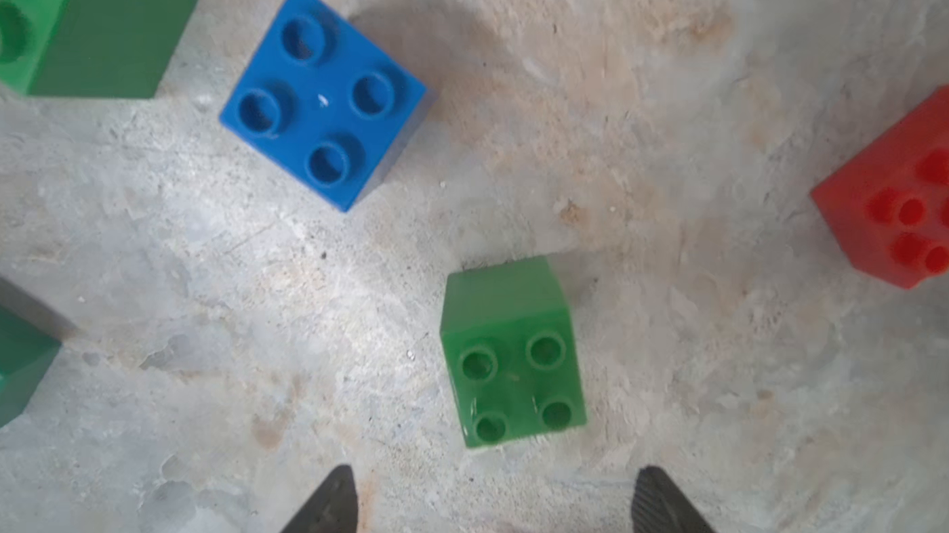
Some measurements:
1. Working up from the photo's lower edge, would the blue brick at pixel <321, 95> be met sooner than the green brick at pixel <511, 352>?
No.
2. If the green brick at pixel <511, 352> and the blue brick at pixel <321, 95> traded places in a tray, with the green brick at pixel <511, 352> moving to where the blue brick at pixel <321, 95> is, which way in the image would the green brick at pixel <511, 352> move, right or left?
Left.
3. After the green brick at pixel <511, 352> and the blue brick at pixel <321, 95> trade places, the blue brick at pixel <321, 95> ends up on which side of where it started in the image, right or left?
Right.
